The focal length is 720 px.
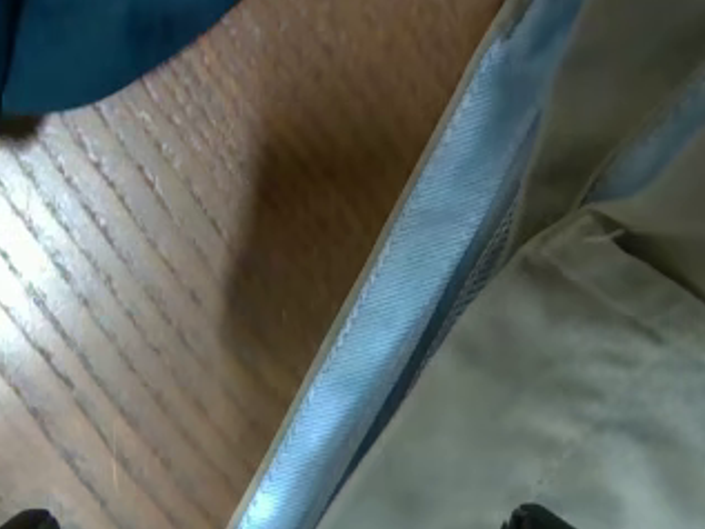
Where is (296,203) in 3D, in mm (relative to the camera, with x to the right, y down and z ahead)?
(-12, -12, 146)

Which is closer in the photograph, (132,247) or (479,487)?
(132,247)

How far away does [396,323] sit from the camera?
0.506 ft

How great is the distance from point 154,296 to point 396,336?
0.169 feet

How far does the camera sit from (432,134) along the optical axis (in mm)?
147

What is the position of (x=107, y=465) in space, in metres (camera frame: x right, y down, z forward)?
(-0.054, 0.044, 0.153)

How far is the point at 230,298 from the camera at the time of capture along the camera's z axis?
148 mm

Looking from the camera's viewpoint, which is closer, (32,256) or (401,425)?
(32,256)

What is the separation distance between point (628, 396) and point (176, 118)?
0.116 metres

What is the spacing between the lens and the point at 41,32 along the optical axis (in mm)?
115

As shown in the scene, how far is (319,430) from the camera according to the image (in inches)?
6.20

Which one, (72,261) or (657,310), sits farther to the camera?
(657,310)

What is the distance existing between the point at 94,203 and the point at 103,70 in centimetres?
2.9

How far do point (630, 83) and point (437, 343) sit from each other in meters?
0.065

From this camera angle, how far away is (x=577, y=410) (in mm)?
166

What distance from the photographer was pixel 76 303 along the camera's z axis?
14.3 cm

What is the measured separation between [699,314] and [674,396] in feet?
0.065

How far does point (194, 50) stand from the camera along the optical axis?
13.6 cm

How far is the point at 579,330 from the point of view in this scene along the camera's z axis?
0.161m

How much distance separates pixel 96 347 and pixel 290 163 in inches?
2.18

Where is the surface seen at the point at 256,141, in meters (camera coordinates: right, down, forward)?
(-0.019, -0.024, 0.142)
